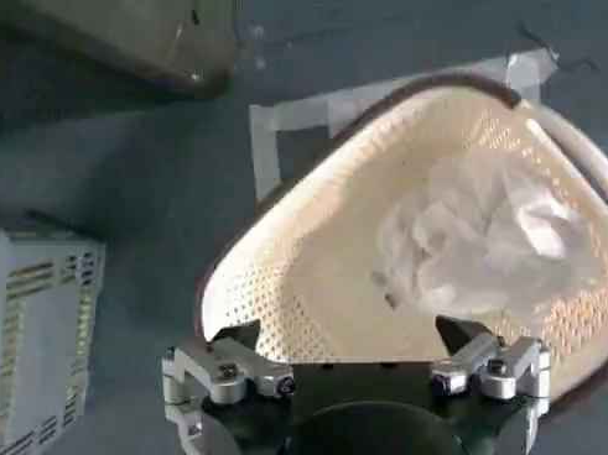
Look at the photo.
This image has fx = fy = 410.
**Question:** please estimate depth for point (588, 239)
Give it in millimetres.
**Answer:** 320mm, roughly.

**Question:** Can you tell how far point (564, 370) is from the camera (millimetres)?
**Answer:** Close to 334mm.

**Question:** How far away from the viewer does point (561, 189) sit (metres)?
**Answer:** Roughly 0.323m.

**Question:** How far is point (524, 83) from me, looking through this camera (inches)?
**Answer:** Its depth is about 20.0in.

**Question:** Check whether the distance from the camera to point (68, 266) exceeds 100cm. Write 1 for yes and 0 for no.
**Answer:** 0

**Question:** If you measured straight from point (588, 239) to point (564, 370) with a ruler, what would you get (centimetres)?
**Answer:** My estimate is 11.6cm.

